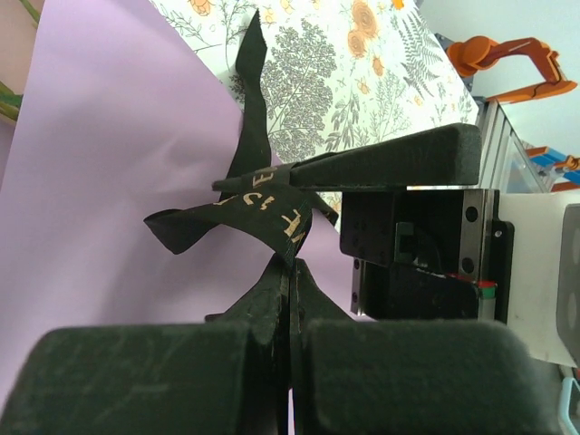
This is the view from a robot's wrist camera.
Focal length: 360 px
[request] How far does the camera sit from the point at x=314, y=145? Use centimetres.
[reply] 33.3 centimetres
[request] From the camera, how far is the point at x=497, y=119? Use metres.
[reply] 0.614 metres
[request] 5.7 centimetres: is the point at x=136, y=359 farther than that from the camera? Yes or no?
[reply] No
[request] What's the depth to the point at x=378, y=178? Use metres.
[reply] 0.143 metres
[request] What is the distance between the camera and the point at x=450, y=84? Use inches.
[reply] 20.5 inches
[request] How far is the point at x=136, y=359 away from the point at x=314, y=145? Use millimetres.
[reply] 315 millimetres
